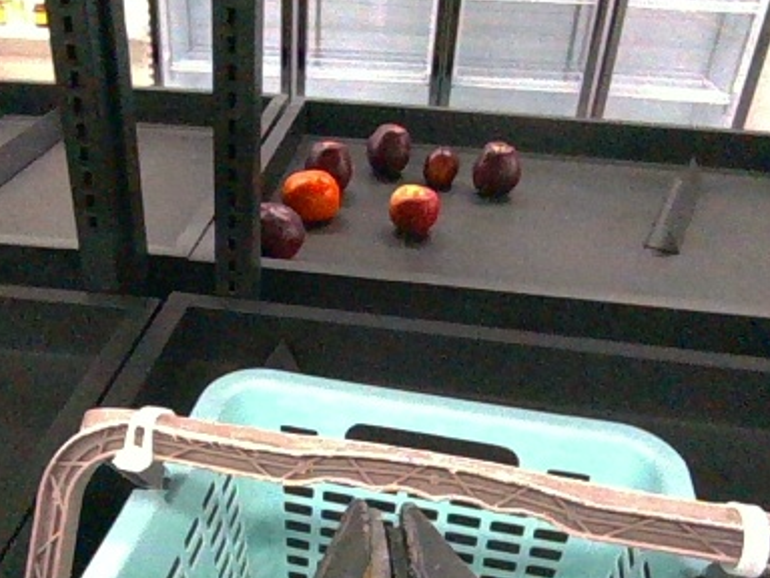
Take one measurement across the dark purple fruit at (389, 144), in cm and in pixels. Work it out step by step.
Actual size ≈ 10.0 cm
Opposite edges: (389, 123), (389, 179)
Size in the image = 179 - 123 = 56 px
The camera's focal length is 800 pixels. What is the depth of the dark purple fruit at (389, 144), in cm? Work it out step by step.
Depth = focal length * actual size / size in the image = 800 * 10.0 / 56 = 142.9 cm
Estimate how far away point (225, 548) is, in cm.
49.8
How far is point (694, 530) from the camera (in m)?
0.252
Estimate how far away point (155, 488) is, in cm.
40.3
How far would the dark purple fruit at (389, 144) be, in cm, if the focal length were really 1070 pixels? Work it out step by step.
Depth = focal length * actual size / size in the image = 1070 * 10.0 / 56 = 191.1 cm
